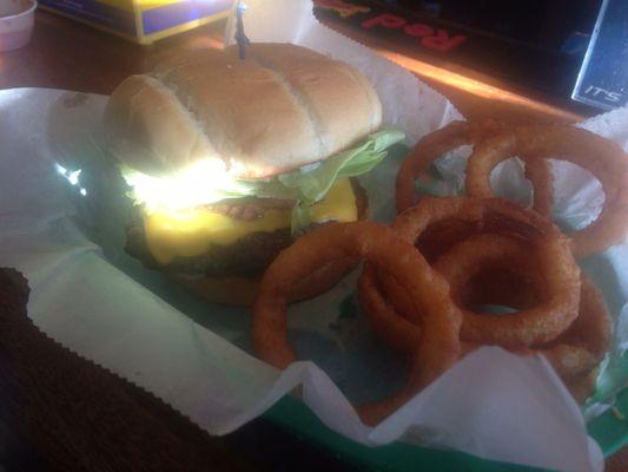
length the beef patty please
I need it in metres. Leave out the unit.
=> 0.100
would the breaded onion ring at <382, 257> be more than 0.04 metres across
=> yes
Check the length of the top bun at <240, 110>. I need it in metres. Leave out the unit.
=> 0.115
